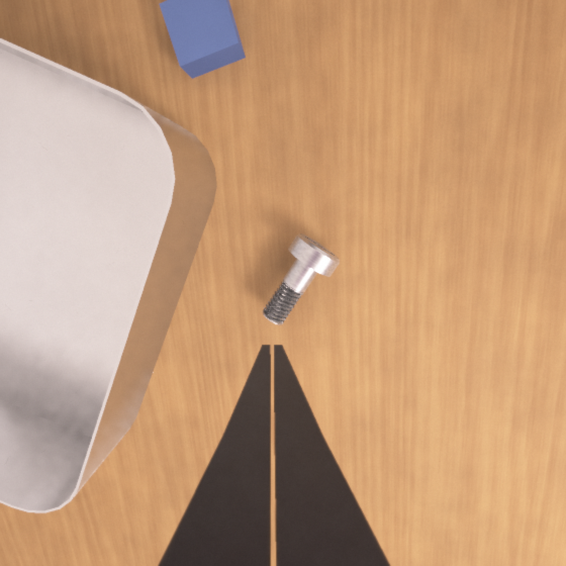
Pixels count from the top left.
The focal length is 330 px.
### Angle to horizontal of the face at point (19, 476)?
Around 90°.

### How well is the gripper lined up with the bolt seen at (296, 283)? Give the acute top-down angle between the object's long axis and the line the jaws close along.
Around 58°.

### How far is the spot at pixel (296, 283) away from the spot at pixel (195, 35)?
Around 14.3 cm.

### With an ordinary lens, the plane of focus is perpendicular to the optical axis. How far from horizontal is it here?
Around 15°.

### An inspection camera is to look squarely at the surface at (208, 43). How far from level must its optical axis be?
Around 90°.

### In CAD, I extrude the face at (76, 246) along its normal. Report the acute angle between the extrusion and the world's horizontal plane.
Around 90°.

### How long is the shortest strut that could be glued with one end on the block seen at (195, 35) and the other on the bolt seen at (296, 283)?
Around 10.5 cm.

